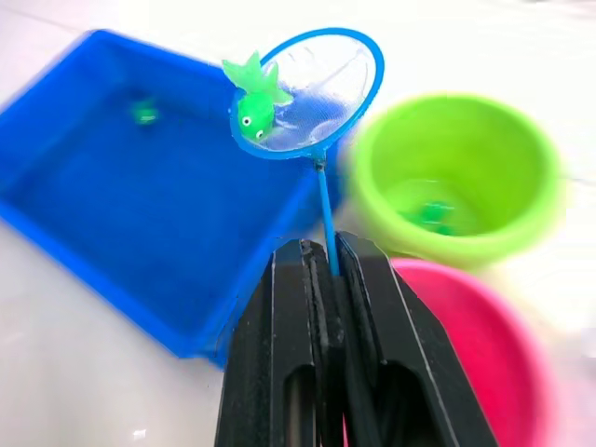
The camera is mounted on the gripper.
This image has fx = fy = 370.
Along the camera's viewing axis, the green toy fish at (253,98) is 6.8 in out.
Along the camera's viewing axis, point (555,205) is 7.5 in out.
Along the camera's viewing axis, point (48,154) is 13.9 in out.
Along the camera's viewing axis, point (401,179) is 10.7 in out.
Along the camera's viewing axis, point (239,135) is 6.8 in out.
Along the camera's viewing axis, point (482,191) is 10.0 in out.
